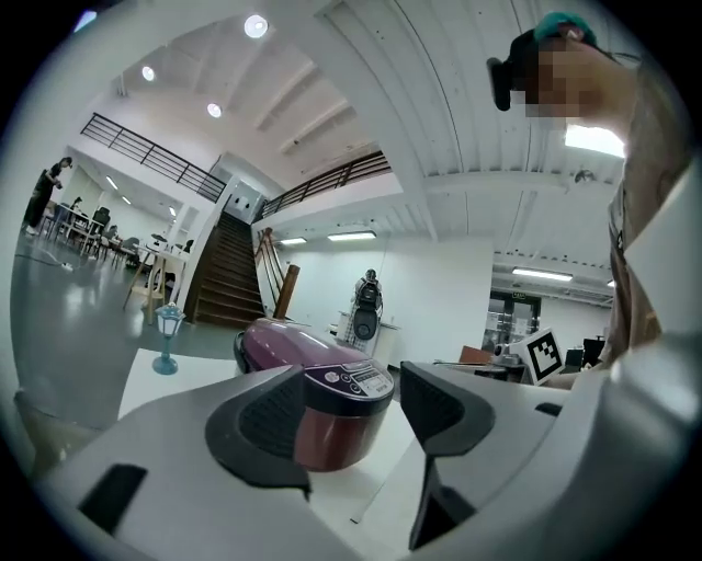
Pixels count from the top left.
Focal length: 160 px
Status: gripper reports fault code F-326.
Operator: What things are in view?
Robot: Rice cooker, small blue lantern, staircase, railings, tables, people, lights, gripper
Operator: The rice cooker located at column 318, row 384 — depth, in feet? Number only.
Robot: 0.6
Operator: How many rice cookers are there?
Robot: There is one rice cooker.
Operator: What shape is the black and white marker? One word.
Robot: Square
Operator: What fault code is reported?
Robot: The reported fault code is F-326.
